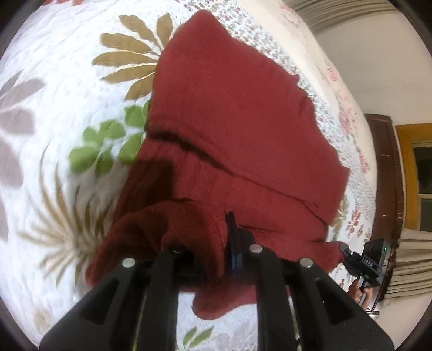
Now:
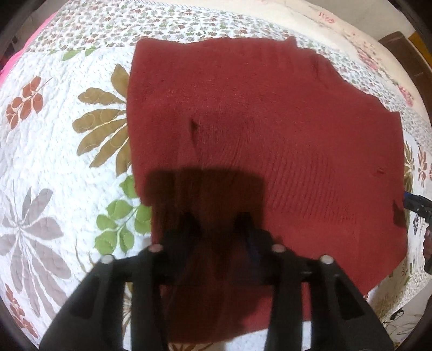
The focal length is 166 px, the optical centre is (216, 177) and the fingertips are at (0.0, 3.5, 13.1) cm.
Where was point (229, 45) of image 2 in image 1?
[255, 56]
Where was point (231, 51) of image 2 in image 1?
[255, 61]
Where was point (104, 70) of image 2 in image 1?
[155, 10]
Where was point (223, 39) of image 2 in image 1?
[252, 49]
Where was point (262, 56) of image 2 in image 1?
[272, 76]
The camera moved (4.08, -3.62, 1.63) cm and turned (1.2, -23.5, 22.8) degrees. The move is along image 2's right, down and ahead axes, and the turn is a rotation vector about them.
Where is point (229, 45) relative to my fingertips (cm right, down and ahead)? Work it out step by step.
Same point in image 1: (255, 56)
Lens distortion: too large to triangulate
Depth ≈ 15.6 cm
Right of the camera ≈ 1.6 cm
Down from the camera ≈ -16.3 cm
Offset = (right, down, depth) - fingertips = (1.6, -16.3, 15.6) - (0.0, 3.5, 13.1) = (1.6, -19.8, 2.5) cm
Between the fingers? no
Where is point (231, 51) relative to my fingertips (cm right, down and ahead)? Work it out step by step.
Same point in image 1: (255, 61)
Lens distortion: too large to triangulate
Depth ≈ 15.3 cm
Right of the camera ≈ 1.8 cm
Down from the camera ≈ -14.8 cm
Offset = (right, down, depth) - fingertips = (1.8, -14.8, 15.3) - (0.0, 3.5, 13.1) = (1.8, -18.3, 2.2) cm
Between the fingers? no
